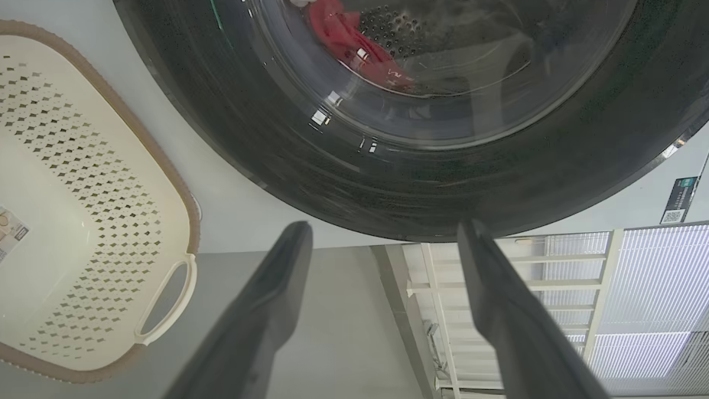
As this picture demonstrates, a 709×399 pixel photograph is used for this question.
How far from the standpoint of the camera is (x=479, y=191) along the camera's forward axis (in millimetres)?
359

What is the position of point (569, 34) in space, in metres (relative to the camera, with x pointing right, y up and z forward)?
(0.193, 0.147, 0.305)

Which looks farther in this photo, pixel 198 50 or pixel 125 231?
pixel 125 231

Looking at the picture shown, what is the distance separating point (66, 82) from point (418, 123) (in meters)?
0.348

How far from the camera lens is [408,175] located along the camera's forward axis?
0.371 metres

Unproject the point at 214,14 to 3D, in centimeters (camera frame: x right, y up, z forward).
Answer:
(-11.5, 15.0, 29.6)

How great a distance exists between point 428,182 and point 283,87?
0.170m

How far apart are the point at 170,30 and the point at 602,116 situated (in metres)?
0.369

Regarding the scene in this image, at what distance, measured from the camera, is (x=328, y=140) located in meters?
0.371

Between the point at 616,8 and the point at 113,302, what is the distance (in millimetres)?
563

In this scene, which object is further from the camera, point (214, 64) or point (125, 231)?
point (125, 231)

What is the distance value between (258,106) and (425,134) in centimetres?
16.7

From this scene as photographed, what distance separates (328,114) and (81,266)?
342 mm

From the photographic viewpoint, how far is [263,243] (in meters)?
0.510

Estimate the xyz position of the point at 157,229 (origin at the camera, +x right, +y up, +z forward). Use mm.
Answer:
(-234, -35, 458)

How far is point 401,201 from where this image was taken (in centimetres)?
37.9

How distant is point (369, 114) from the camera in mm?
383

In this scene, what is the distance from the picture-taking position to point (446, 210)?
373 mm

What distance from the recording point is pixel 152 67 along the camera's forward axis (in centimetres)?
31.5

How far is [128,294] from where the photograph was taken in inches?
16.80

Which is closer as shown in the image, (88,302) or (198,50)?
(198,50)
